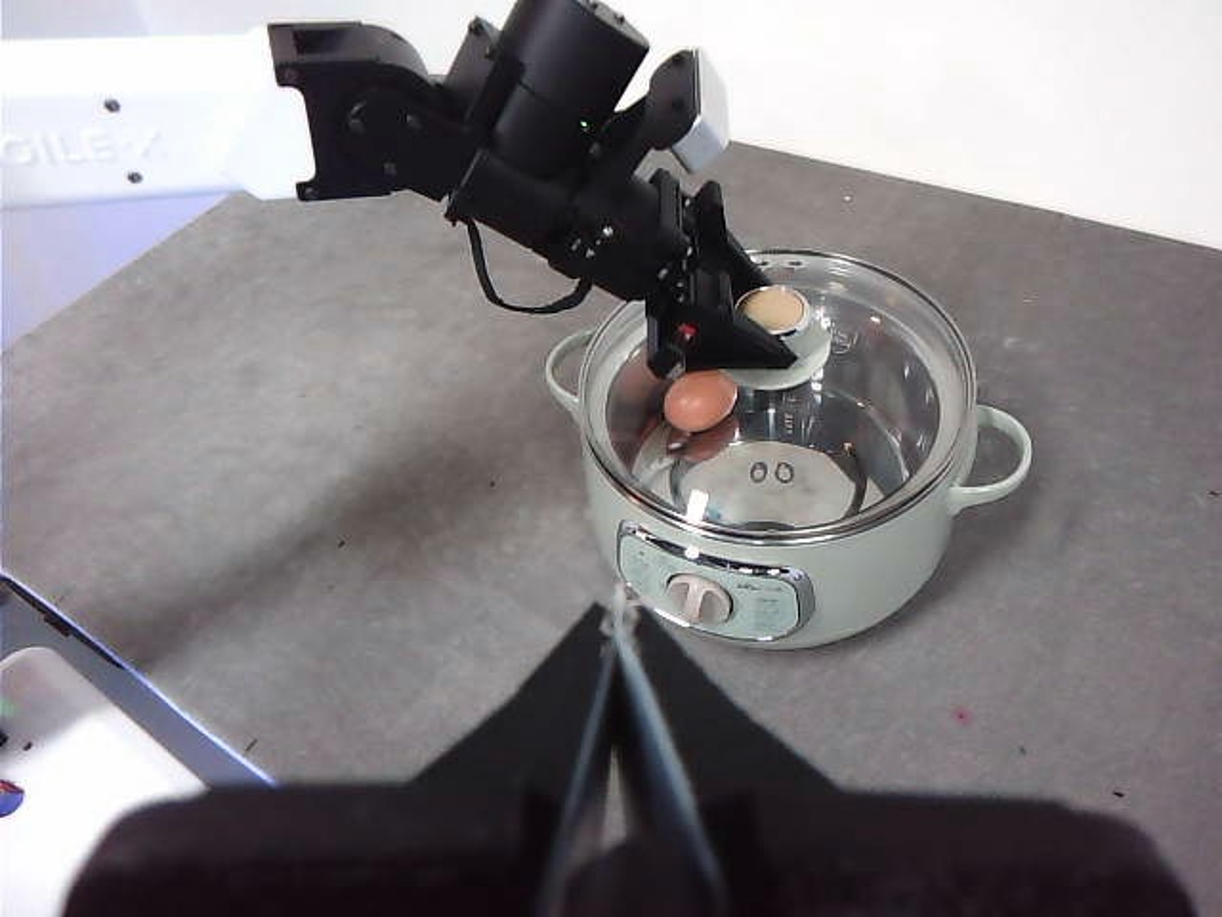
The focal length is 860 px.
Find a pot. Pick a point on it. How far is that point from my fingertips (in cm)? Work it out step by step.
Where the fingertips would meet: pixel (625, 622), depth ≈ 13.4 cm
Pot: pixel (860, 554), depth ≈ 47.2 cm
Forward = object depth - fingertip depth = 47.2 - 13.4 = 33.8 cm
Right of the fingertips ≈ 12.8 cm
Down from the fingertips ≈ 2.8 cm
Distance = sqrt(forward^2 + right^2 + down^2) = sqrt(33.8^2 + 12.8^2 + 2.8^2) = 36.3 cm
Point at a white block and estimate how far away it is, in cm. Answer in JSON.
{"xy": [75, 763], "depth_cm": 56.4}
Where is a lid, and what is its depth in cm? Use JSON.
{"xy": [860, 404], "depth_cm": 60.5}
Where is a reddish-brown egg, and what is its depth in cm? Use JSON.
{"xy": [701, 398], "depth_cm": 59.8}
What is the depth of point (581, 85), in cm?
36.5
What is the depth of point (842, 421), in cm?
61.9
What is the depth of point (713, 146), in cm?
38.0
